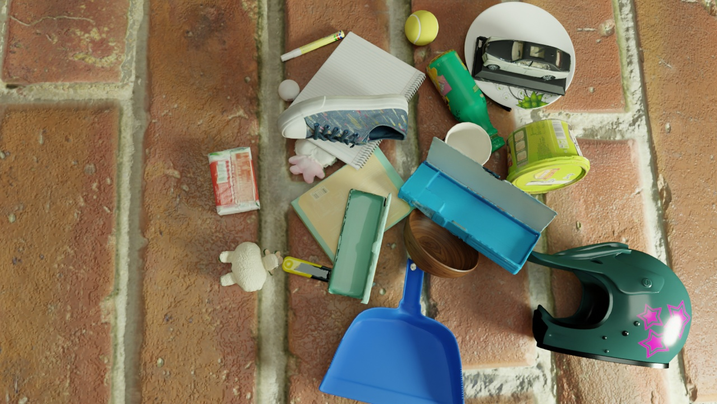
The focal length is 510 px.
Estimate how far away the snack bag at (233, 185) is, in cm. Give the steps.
Edges: (228, 149), (239, 213)
Actual size ≈ 11.6 cm
Size in the image = √((239 - 228)² + (213 - 149)²) = 65 px
Depth = focal length × actual size / size in the image = 510 × 11.6 / 65 = 91.0 cm
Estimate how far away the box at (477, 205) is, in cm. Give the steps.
Edges: (418, 167), (536, 244)
Actual size ≈ 23.8 cm
Size in the image = √((536 - 418)² + (244 - 167)²) = 141 px
Depth = focal length × actual size / size in the image = 510 × 23.8 / 141 = 86.1 cm
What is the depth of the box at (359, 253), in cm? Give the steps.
Edges: (371, 193), (347, 296)
Actual size ≈ 17.7 cm
Size in the image = √((371 - 347)² + (296 - 193)²) = 106 px
Depth = focal length × actual size / size in the image = 510 × 17.7 / 106 = 85.2 cm
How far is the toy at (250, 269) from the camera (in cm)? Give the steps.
Edges: (219, 259), (282, 259)
Actual size ≈ 11.1 cm
Size in the image = 282 - 219 = 63 px
Depth = focal length × actual size / size in the image = 510 × 11.1 / 63 = 89.9 cm
